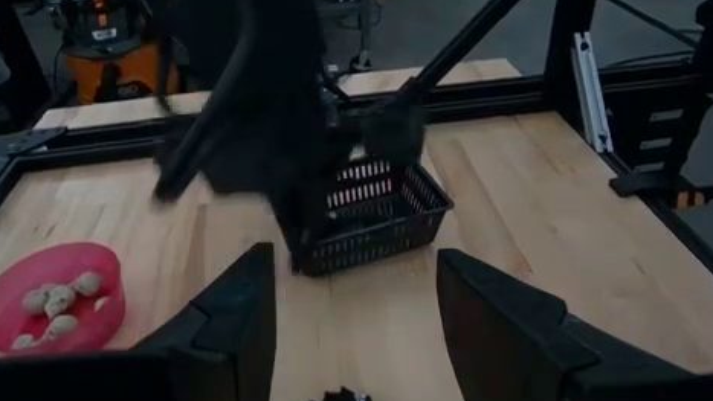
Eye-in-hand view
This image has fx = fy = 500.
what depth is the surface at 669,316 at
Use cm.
about 41.0 cm
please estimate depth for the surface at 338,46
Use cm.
about 300.5 cm
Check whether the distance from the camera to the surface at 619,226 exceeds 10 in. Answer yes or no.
yes
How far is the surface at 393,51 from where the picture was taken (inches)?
about 114.6 in
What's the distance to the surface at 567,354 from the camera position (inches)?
about 2.7 in
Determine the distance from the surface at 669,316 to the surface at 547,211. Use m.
about 0.149 m
